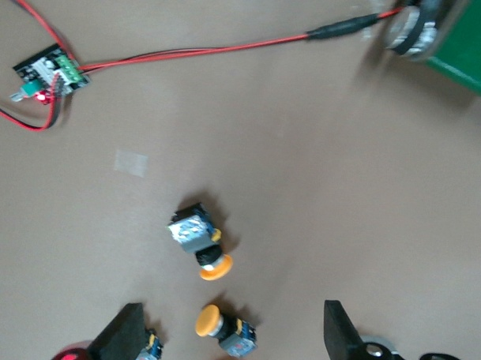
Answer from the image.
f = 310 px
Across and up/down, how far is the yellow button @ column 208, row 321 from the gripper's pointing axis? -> Left 0.047 meters and down 0.111 meters
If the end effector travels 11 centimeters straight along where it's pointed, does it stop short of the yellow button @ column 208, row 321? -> Yep
